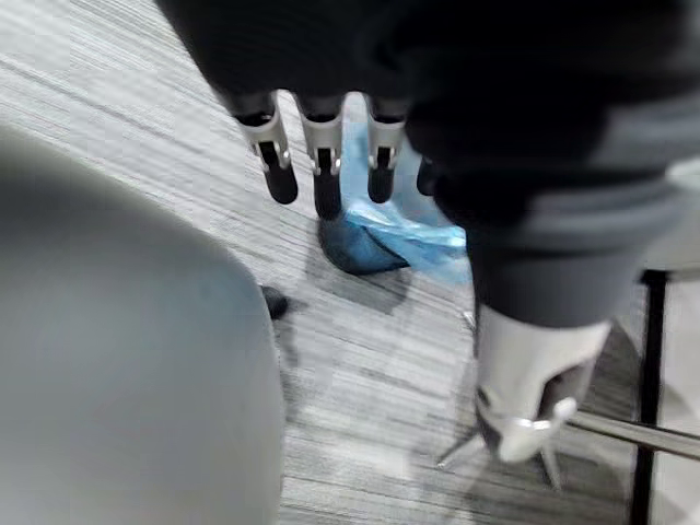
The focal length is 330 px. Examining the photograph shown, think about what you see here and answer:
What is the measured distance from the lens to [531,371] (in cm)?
6.3

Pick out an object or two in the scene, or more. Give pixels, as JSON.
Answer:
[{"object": "blue bag", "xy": [399, 235]}]

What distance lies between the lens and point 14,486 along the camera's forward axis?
0.067 meters

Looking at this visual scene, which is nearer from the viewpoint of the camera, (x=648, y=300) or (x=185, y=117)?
(x=185, y=117)

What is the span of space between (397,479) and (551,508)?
1.317 ft

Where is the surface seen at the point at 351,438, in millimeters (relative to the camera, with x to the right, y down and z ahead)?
(-14, 300, 592)

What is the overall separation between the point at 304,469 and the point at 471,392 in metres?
0.376

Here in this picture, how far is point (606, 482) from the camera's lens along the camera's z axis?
2.629 feet

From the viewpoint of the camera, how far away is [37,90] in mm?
476

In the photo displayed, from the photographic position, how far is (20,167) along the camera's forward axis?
93 millimetres

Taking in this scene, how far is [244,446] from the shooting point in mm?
124

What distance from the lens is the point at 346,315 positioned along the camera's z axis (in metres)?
0.618

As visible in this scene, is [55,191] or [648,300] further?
[648,300]

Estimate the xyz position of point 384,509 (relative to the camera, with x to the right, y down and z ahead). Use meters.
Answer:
(0.046, 0.433, 0.599)

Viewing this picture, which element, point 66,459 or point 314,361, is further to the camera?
point 314,361

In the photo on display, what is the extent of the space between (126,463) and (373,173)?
143mm

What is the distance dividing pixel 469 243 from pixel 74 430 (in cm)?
10.0

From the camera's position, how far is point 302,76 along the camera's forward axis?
6.6cm
